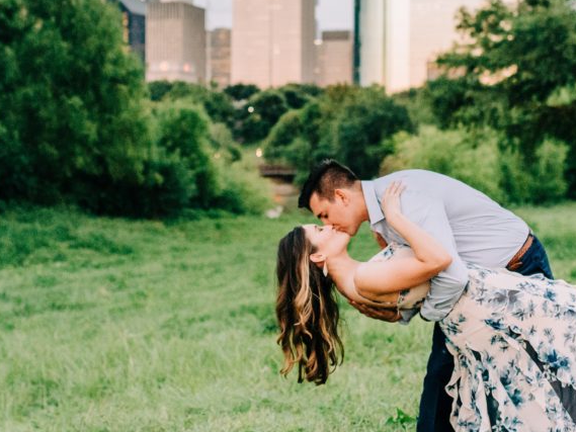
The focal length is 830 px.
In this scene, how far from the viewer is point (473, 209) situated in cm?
387

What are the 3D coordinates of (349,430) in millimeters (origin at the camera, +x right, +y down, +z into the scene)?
(382, 1321, 5187)

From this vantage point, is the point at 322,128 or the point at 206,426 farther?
the point at 322,128

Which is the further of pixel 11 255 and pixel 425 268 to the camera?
pixel 11 255

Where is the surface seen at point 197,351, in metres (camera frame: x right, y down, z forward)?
(-0.91, 1.37, 8.47)

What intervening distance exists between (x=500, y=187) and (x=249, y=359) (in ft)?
121

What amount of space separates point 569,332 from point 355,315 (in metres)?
6.24

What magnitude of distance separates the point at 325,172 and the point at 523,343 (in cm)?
121

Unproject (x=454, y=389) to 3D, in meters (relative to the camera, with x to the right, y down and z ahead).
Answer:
(0.82, 0.85, 4.14)

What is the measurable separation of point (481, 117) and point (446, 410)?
1682 cm

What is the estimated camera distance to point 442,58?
65.8 ft

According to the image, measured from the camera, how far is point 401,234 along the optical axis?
137 inches

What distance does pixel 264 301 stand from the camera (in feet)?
40.2

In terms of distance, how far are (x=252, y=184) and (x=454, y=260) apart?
146 feet

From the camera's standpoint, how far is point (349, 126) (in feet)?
191

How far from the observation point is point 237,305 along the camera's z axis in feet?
40.1

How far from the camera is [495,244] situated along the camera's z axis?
154 inches

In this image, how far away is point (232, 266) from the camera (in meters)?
19.5

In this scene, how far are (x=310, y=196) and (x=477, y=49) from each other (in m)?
17.6

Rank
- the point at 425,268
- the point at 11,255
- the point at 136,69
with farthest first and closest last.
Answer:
the point at 136,69, the point at 11,255, the point at 425,268

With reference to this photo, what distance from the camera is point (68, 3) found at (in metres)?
32.4

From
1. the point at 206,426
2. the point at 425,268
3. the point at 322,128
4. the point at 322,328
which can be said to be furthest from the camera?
the point at 322,128

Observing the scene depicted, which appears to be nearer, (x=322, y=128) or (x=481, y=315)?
(x=481, y=315)
